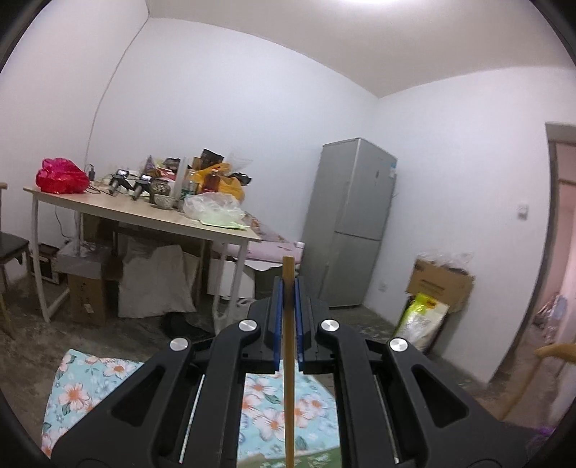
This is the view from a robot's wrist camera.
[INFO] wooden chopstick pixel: <288, 360>
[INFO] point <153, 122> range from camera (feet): 5.4
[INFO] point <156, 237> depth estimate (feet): 5.0
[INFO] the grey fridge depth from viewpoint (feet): 6.3
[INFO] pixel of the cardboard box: <439, 284>
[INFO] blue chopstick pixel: Blue chopstick not found
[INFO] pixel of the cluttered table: <143, 212>
